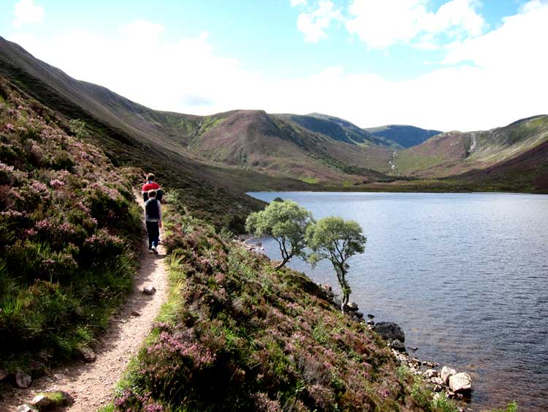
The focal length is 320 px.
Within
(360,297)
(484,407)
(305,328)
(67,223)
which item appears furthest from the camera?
(360,297)

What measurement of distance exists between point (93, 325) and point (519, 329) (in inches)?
1515

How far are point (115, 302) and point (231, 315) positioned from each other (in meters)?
3.87

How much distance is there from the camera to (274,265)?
3969 centimetres

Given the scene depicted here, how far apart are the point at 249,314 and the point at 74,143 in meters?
19.9

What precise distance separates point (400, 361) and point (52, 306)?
23.7 meters

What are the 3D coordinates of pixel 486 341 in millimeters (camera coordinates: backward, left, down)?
(-30016, -19774, 12549)

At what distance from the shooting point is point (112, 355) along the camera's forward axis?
7.48 meters

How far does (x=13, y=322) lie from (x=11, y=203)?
5094 millimetres

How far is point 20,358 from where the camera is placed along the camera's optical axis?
6363 millimetres

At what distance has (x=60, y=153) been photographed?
655 inches

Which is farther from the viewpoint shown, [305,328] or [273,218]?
[273,218]

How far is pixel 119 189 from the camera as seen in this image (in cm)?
1881

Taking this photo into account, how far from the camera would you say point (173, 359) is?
23.5 ft

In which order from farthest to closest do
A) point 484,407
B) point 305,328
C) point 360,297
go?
point 360,297 > point 484,407 > point 305,328

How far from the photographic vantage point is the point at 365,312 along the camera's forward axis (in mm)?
37344

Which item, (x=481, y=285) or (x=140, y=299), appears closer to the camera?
(x=140, y=299)

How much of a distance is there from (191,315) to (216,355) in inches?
69.1

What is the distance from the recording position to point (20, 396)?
5703 millimetres

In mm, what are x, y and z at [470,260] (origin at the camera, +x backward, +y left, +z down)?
(-56469, -34266, 9444)

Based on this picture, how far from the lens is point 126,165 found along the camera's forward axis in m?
60.9

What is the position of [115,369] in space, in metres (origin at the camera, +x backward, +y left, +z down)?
(-7.01, 3.45, 3.53)

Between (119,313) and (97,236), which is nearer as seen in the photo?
(119,313)
